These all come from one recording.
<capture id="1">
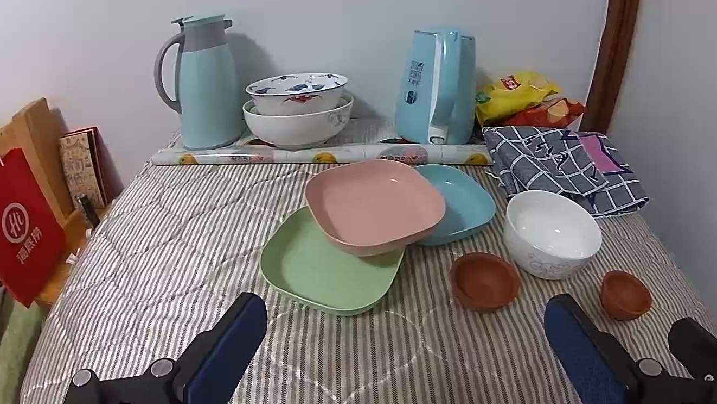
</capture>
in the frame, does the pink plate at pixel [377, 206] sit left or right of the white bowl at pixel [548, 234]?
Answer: left
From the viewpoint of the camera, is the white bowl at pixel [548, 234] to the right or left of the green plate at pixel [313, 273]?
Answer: right
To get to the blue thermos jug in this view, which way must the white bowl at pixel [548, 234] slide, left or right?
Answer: left
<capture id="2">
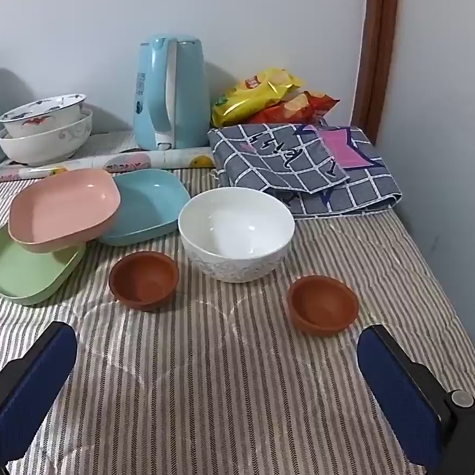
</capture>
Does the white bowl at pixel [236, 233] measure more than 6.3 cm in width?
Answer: yes
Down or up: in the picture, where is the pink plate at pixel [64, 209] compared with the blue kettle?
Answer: down
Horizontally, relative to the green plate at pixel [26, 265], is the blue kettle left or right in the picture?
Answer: right
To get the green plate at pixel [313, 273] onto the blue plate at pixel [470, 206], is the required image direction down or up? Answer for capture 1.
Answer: up
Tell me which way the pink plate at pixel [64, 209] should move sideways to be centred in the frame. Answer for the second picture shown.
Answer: right
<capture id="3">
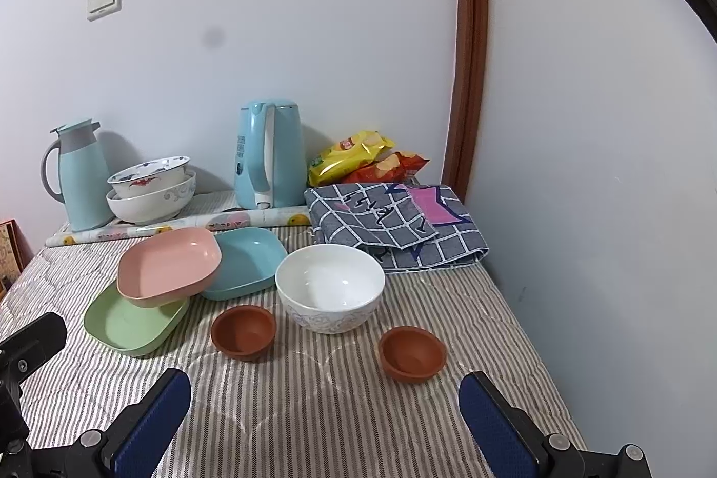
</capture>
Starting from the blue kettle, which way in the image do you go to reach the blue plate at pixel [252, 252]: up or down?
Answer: down
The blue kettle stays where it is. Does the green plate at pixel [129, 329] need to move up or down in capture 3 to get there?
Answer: up
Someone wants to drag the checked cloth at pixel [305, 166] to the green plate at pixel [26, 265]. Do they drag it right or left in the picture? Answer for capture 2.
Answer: left
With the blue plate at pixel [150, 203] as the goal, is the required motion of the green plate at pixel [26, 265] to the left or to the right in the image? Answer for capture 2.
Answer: right
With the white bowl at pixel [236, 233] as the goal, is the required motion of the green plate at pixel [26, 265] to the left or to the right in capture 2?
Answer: right
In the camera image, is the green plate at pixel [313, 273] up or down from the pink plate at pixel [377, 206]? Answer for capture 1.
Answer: down
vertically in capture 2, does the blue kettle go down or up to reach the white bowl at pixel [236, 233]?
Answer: down
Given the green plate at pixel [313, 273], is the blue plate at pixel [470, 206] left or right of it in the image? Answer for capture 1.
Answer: right
